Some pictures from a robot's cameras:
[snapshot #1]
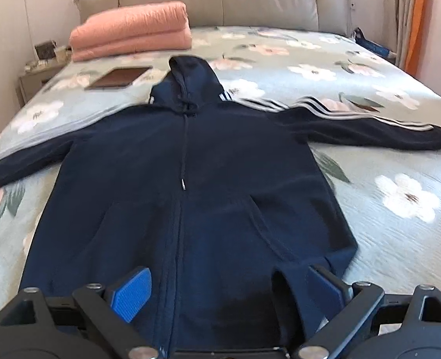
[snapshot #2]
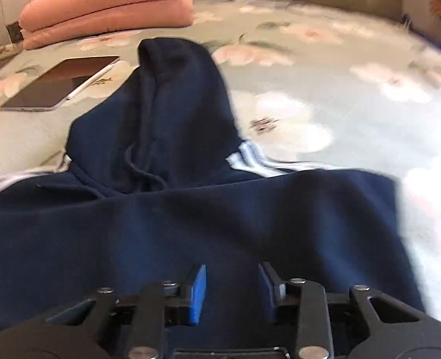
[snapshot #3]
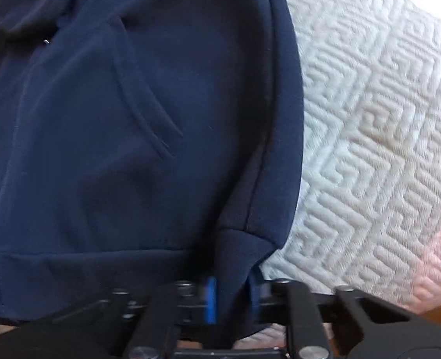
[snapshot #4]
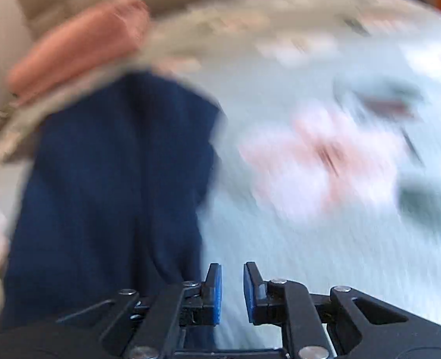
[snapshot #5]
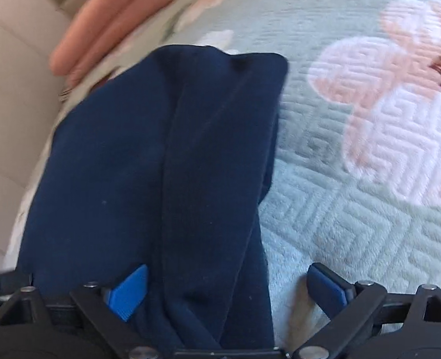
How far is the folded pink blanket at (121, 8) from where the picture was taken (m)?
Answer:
0.835m.
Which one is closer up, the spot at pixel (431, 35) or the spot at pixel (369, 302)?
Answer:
The spot at pixel (369, 302).
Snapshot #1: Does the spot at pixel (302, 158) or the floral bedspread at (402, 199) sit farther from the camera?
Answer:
The spot at pixel (302, 158).
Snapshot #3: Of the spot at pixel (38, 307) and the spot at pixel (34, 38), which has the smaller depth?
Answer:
The spot at pixel (38, 307).
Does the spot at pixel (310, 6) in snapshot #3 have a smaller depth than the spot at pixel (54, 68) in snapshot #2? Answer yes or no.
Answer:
Yes.
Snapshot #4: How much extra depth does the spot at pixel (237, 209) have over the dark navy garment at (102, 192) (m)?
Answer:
0.096m.
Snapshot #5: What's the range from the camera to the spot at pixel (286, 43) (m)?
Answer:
0.277m.
